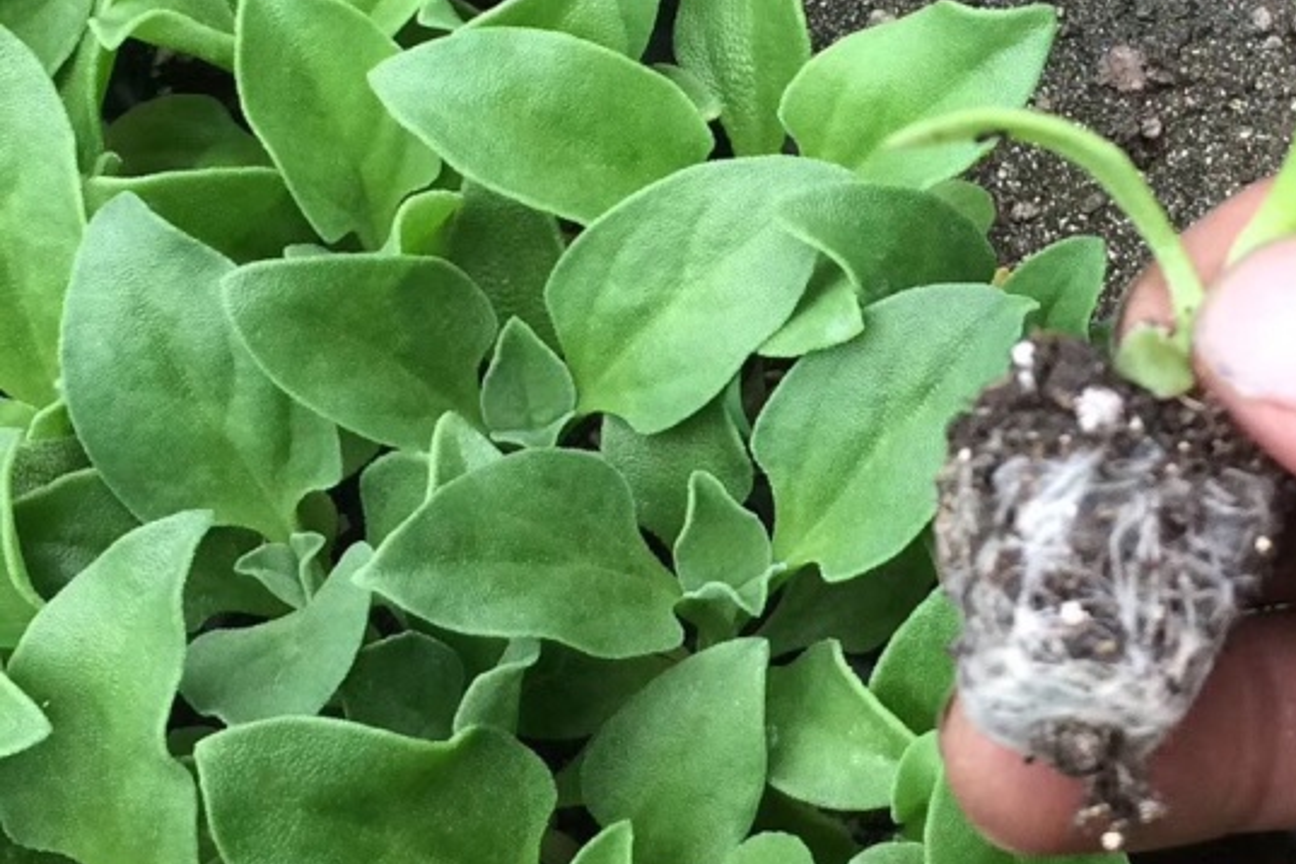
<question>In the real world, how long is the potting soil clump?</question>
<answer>3.6 centimeters</answer>
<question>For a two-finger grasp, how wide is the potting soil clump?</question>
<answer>2.4 centimeters</answer>
